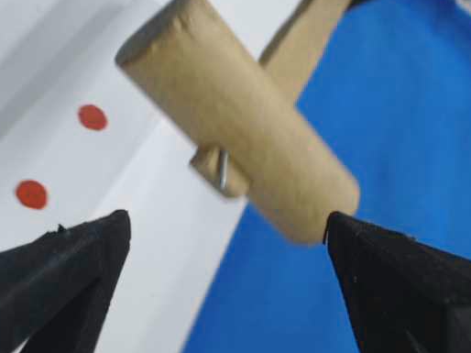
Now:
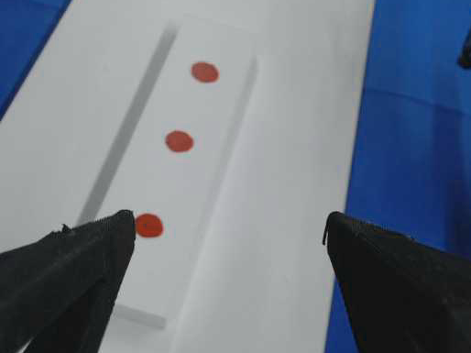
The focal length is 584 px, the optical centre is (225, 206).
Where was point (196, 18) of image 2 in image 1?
[148, 5]
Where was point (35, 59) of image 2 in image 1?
out of view
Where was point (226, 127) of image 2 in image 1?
[143, 127]
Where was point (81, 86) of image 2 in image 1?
[5, 24]
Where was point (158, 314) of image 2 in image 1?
hidden
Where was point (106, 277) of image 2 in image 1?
on the gripper
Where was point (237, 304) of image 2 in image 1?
hidden
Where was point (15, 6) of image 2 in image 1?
out of view
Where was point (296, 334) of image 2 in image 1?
out of view
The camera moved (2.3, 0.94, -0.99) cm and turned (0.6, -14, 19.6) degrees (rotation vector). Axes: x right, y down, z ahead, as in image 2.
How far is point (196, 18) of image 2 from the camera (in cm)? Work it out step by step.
Match in image 1: (148, 5)
Lens distortion: small
With the camera's turn undone = (148, 5) rotated by (-0.6, 14, -19.6) degrees = (228, 28)
Shift in x = 228 - 196 = 32 px
Pixels from centre = 228 - 225 = 3 px
Depth = (focal length * move right - pixels from centre * move ahead) / shift = (584 * 2.3 - 3 * (-0.99)) / 32 = (1343.2 - (-2.97)) / 32 = 1346.17 / 32 = 42.1 cm
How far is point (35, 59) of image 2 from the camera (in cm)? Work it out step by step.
Match in image 1: out of view, so can't triangulate
Estimated depth ≈ 40.4 cm
